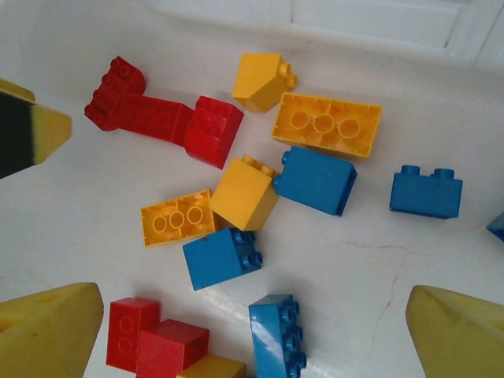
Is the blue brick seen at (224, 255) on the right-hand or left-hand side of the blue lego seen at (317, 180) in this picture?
Left.
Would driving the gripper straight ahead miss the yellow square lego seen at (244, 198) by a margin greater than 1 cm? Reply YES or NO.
YES.
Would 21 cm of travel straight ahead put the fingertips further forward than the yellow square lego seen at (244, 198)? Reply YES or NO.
YES.
